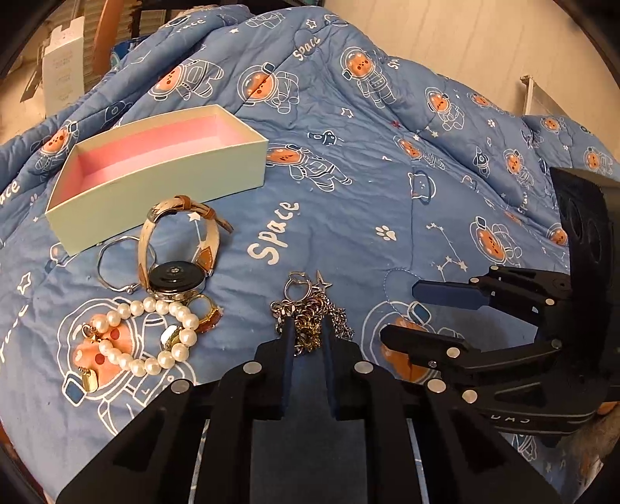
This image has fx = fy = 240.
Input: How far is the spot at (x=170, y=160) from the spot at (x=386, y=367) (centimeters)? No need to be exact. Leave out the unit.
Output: 21
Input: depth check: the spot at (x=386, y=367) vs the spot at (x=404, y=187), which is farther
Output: spot at (x=404, y=187)
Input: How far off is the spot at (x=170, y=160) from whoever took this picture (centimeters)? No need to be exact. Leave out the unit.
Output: 14
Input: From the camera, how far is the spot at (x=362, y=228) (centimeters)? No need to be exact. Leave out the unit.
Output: 21
